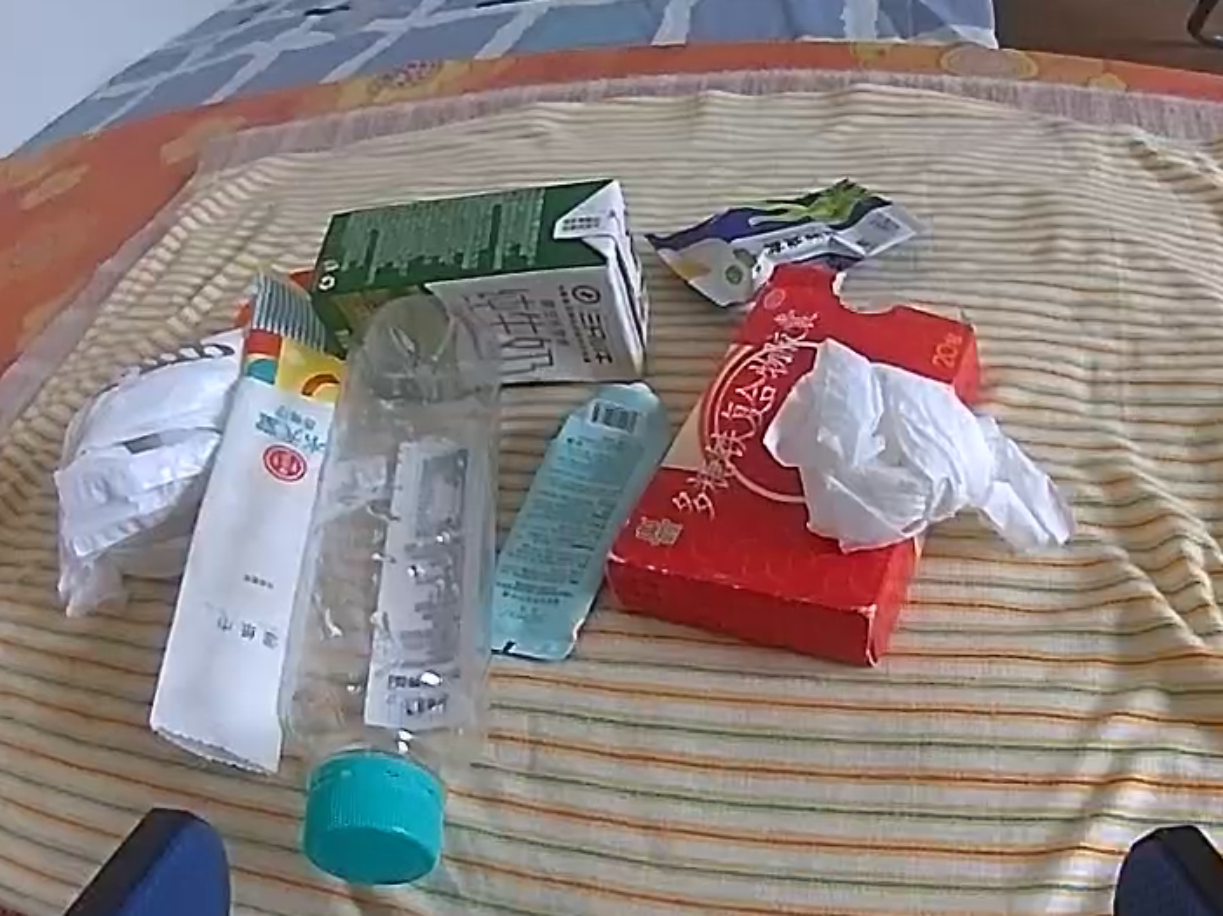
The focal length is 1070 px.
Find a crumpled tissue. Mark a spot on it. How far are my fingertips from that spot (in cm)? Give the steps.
Where the fingertips would meet: at (674, 803), depth ≈ 12.9 cm
Crumpled tissue: at (899, 444), depth ≈ 26.6 cm
Ahead = object depth − fingertip depth = 26.6 − 12.9 = 13.7 cm
Right of the fingertips ≈ 5.8 cm
Down from the fingertips ≈ -5.2 cm
Straight-line distance = √(ahead² + right² + down²) = √(13.7² + 5.8² + (-5.2)²) = 15.8 cm
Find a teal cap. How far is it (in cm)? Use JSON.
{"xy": [375, 821], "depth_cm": 22.1}
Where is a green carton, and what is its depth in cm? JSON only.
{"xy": [479, 270], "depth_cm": 33.6}
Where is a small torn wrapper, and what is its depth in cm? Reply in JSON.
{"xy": [797, 227], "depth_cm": 41.2}
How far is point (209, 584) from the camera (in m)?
0.293
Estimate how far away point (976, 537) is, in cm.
30.7
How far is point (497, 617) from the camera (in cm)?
30.6
